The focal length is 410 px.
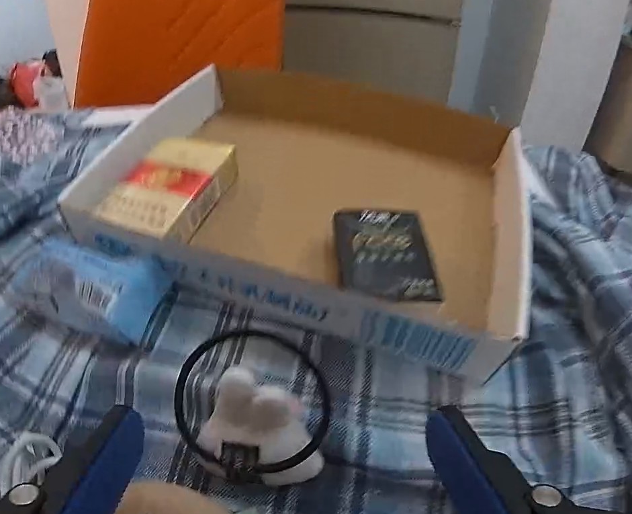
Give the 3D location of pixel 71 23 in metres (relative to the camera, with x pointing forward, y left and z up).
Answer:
(1.251, 0.947, 0.973)

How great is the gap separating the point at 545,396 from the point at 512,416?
20mm

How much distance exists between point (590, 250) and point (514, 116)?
40.78 inches

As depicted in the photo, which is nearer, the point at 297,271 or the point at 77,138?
the point at 297,271

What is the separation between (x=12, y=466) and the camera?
117 mm

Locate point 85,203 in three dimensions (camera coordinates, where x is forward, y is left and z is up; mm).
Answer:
(209, 131, 34)

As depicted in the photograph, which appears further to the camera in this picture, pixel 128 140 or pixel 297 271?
pixel 128 140

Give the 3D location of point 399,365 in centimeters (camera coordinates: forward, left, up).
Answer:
(18.2, -3.9, -4.9)

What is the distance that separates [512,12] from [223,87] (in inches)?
45.27

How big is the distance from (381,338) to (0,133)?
0.366 meters

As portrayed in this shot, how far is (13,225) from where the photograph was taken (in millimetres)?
229

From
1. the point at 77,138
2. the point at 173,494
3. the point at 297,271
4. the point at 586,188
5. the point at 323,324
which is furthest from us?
the point at 77,138

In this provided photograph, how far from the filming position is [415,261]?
0.638 ft

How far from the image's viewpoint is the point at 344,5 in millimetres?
797

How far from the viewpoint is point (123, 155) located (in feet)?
0.772

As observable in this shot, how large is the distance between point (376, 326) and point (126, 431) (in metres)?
0.111

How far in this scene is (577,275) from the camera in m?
0.194

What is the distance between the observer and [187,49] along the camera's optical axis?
1.672 ft

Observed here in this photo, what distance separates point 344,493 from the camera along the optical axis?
0.138 meters

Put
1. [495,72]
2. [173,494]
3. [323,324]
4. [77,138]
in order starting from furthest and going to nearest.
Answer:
1. [495,72]
2. [77,138]
3. [323,324]
4. [173,494]

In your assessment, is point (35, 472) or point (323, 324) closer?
point (35, 472)

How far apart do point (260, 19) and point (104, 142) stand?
271mm

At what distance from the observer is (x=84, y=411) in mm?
151
